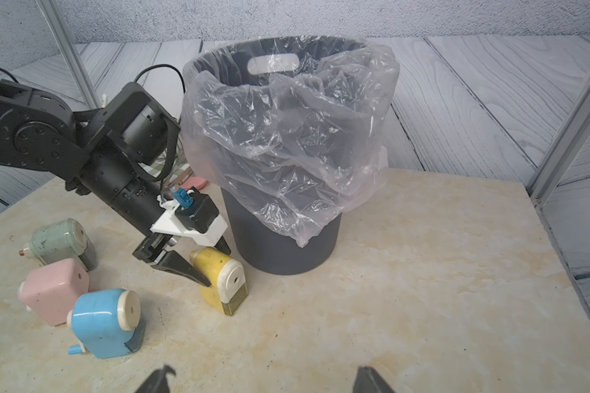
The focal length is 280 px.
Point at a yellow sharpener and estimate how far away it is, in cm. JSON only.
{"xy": [221, 278], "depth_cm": 35.6}
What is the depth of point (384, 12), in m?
0.519
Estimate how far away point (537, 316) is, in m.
0.373
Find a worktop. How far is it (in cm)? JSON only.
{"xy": [411, 295], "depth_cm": 40.9}
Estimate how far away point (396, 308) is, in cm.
39.7
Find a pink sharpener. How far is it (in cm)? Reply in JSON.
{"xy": [54, 290], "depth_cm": 38.1}
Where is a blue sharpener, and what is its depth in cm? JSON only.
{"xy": [104, 323], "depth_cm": 34.0}
